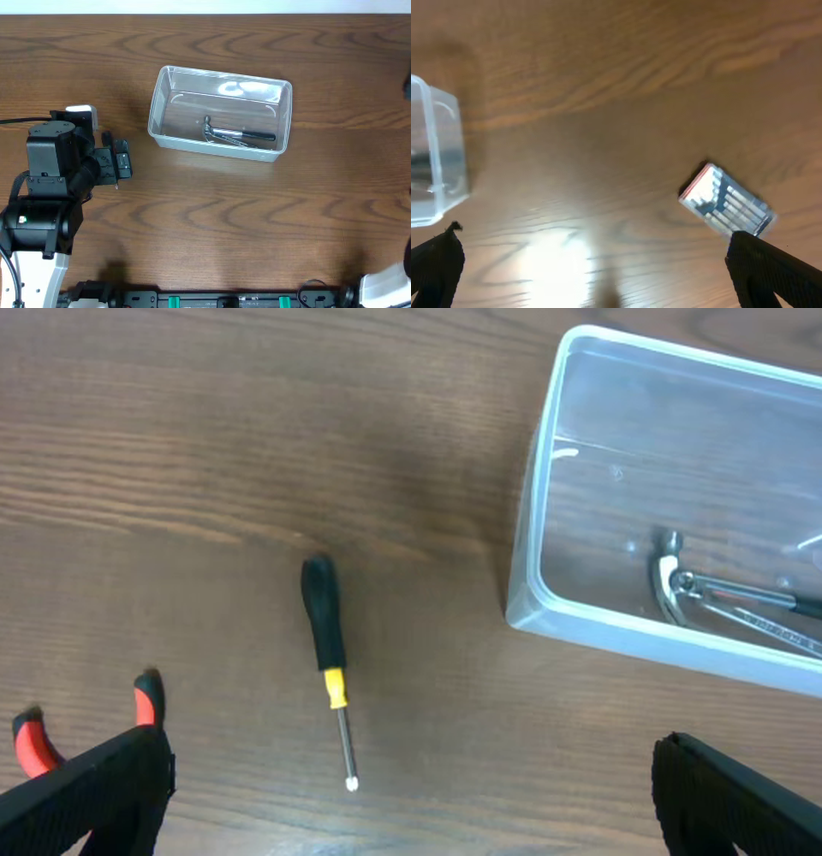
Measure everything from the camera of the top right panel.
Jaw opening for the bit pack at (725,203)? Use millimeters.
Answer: Somewhere near 76 millimetres.
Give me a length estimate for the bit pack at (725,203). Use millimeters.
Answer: It comes to about 137 millimetres.
